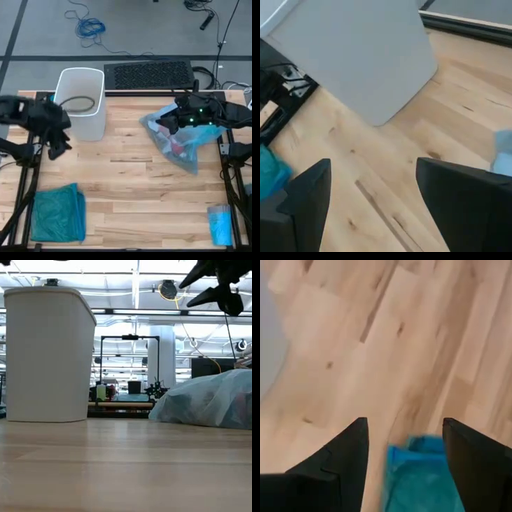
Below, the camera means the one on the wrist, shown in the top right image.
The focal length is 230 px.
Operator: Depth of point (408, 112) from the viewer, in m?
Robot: 0.456 m
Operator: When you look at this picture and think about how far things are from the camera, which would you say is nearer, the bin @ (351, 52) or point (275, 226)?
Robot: point (275, 226)
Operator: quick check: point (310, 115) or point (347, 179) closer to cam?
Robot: point (347, 179)
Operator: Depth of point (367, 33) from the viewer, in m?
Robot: 0.327 m
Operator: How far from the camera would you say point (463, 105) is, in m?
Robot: 0.410 m
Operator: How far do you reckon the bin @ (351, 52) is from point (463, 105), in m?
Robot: 0.211 m
